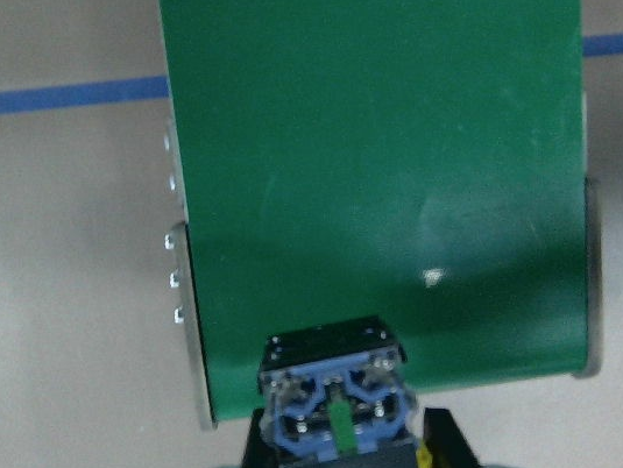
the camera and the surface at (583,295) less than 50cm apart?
Yes.
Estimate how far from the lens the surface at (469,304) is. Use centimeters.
20.5cm.
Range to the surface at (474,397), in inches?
11.3in.
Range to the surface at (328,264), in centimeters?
20.0cm.
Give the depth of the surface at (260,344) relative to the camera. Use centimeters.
20.2cm.
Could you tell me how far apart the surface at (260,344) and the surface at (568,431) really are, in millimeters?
196mm.
